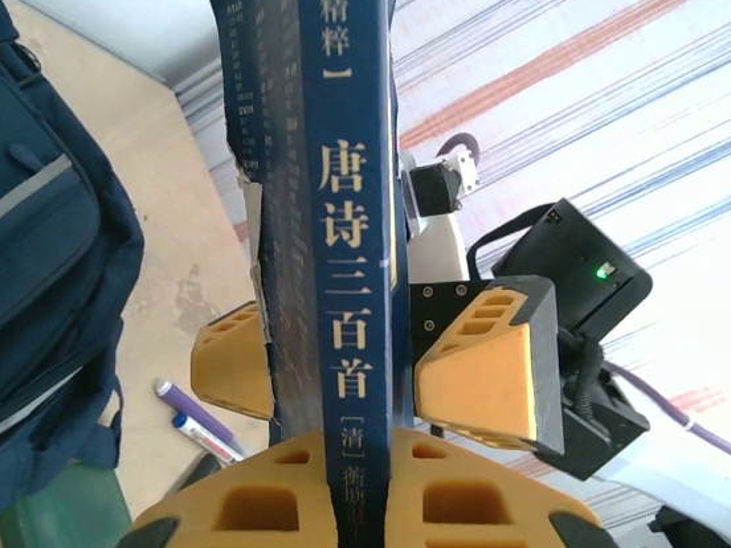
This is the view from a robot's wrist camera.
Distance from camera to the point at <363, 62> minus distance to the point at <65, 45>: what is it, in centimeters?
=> approx. -51.7 centimeters
